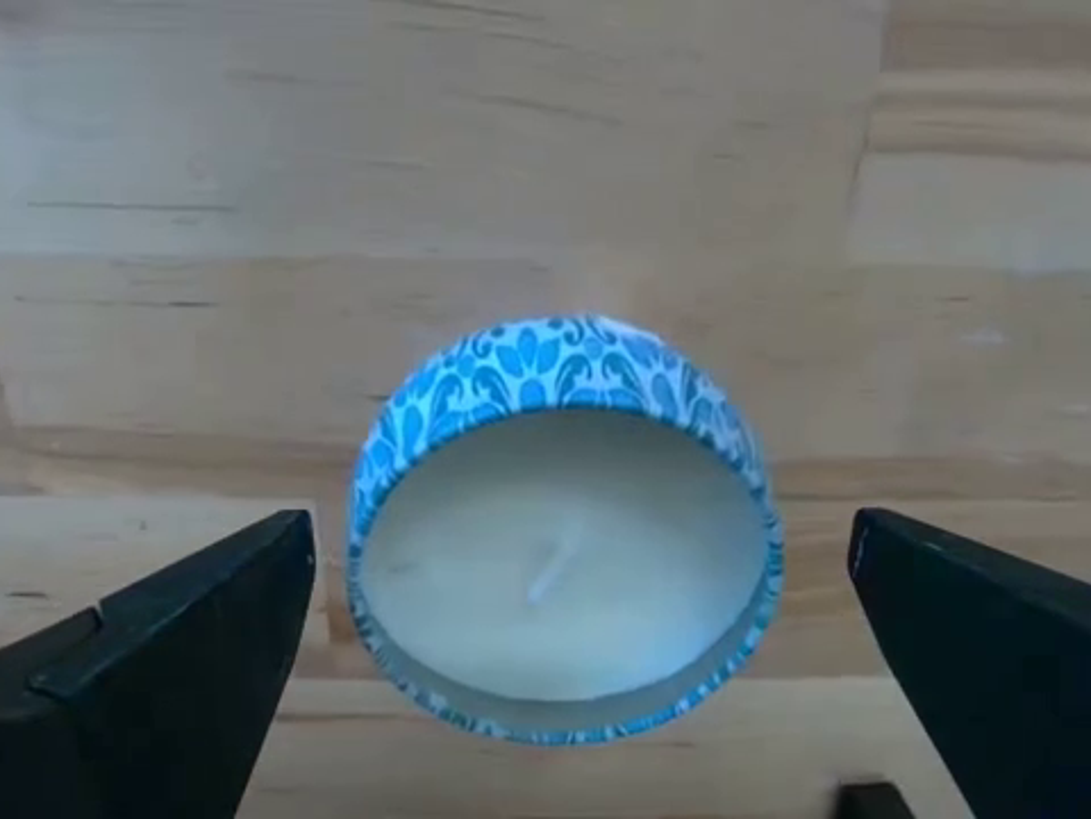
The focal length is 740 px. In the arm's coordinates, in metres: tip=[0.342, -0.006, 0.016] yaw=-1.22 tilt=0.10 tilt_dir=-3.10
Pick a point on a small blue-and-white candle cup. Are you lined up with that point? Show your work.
Small blue-and-white candle cup: pixel (567, 524)
Going straight down, the gripper lands at: (598, 534)
Error right in the image ≈ -0.004 m
Error up in the image ≈ 0.003 m
Image right, in the arm's axes = (cos(yaw), sin(yaw)) = (cos(-1.22), sin(-1.22)) = (0.344, -0.939)
Image up, in the arm's axes = (-sin(yaw), cos(yaw)) = (0.939, 0.344)
Move = error right × image right + error up × image up = -0.004 × (0.344, -0.939) + 0.003 × (0.939, 0.344) = (0.001, 0.005) m
New position = tip + move = (0.342, -0.006) + (0.001, 0.005) = (0.343, -0.001) m
Distance to move = √(0.001² + 0.005²) = 0.005 m
Lined up (within 0.02 m)? 0.005 < 0.02, so yes
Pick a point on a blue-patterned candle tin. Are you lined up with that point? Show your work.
Blue-patterned candle tin: pixel (562, 362)
Going straight down, the gripper lands at: (598, 534)
Error right in the image ≈ -0.006 m
Error up in the image ≈ 0.028 m
Image right, in the arm's axes = (cos(yaw), sin(yaw)) = (cos(-1.22), sin(-1.22)) = (0.344, -0.939)
Image up, in the arm's axes = (-sin(yaw), cos(yaw)) = (0.939, 0.344)
Move = error right × image right + error up × image up = -0.006 × (0.344, -0.939) + 0.028 × (0.939, 0.344) = (0.024, 0.015) m
New position = tip + move = (0.342, -0.006) + (0.024, 0.015) = (0.366, 0.009) m
Distance to move = √(0.024² + 0.015²) = 0.028 m
Lined up (within 0.02 m)? 0.028 ≥ 0.02, so no
